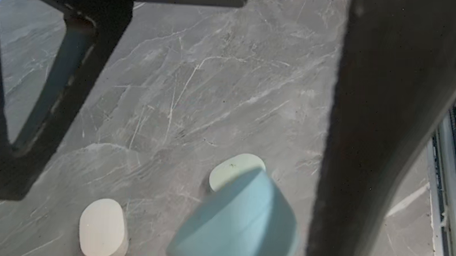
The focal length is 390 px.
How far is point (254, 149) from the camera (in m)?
0.437
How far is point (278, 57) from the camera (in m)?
0.541
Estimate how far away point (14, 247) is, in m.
0.376
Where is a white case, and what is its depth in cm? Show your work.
Position in the image: (102, 232)
Opposite edges: (78, 237), (127, 230)
Size in pixels = √((127 - 78)² + (237 - 230)²) = 49 px
Actual size ≈ 4.3 cm
Distance = focal length · actual size / size in pixels = 390 · 4.3 / 49 = 34.2 cm
